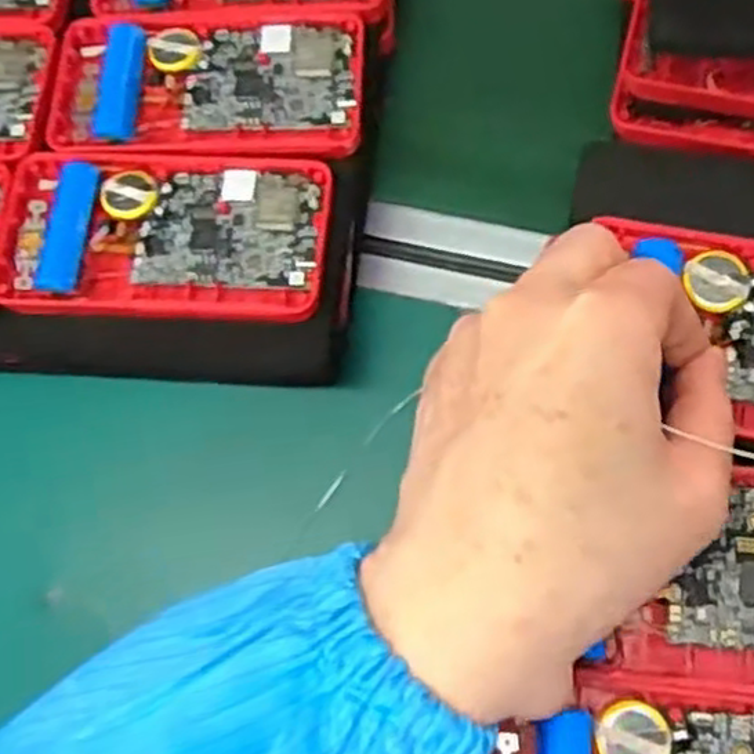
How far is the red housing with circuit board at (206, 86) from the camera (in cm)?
36.7
